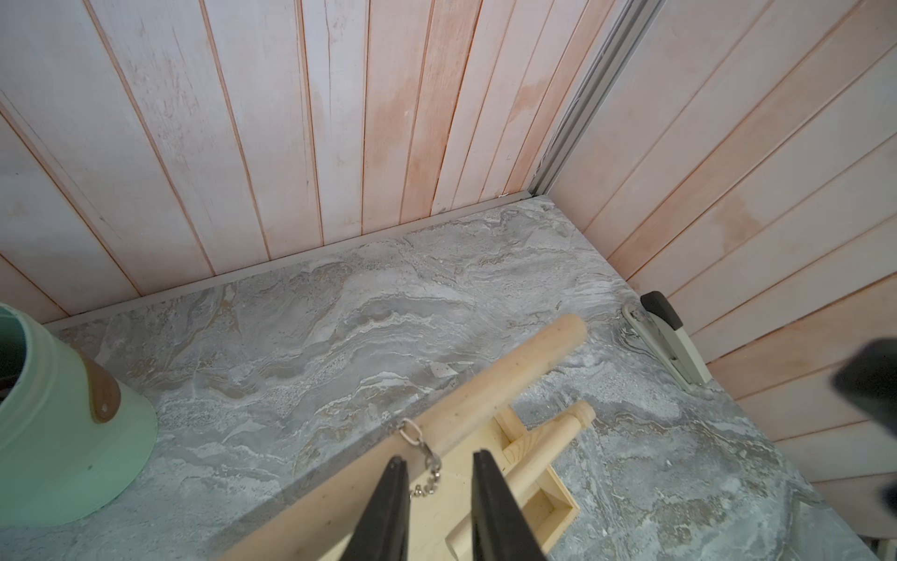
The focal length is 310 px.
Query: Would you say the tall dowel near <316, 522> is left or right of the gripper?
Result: left
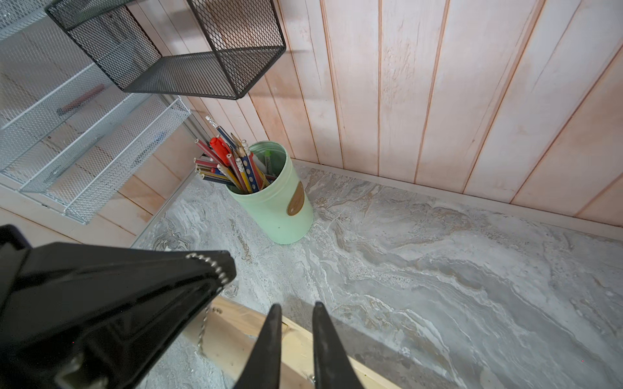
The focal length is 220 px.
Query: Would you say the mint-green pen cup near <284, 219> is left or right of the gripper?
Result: left
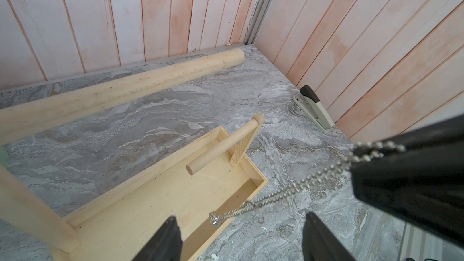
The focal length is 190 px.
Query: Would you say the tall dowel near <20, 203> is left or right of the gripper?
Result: left
